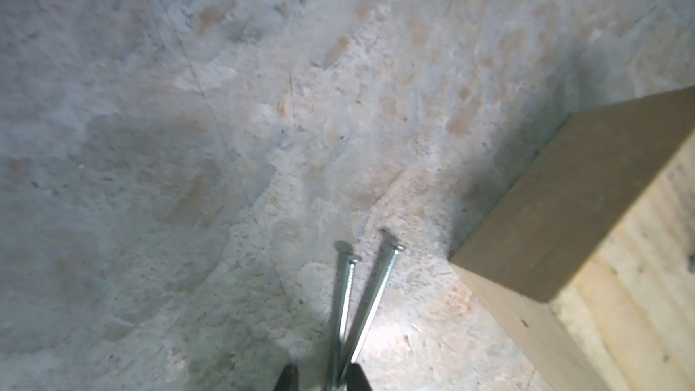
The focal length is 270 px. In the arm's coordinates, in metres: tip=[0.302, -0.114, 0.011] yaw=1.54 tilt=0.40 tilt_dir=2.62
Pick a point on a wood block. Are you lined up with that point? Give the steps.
Wood block: at (573, 259)
Spot straight below the gripper: (319, 366)
Gap right in the picture ≈ 0.067 m
Gap up in the picture ≈ 0.042 m
Picture right, in the arm's axes = (cos(yaw), sin(yaw)) = (cos(1.54), sin(1.54)) = (0.031, 1.000)
Picture up, in the arm's axes = (-sin(yaw), cos(yaw)) = (-1.000, 0.031)
Move = gap right × picture right + gap up × picture up = 0.067 × (0.031, 1.000) + 0.042 × (-1.000, 0.031) = (-0.040, 0.068) m
New position = tip + move = (0.302, -0.114) + (-0.040, 0.068) = (0.262, -0.046) m
Distance to move = √((-0.040)² + 0.068²) = 0.079 m
Lined up (within 0.02 m)? 0.079 ≥ 0.02, so no
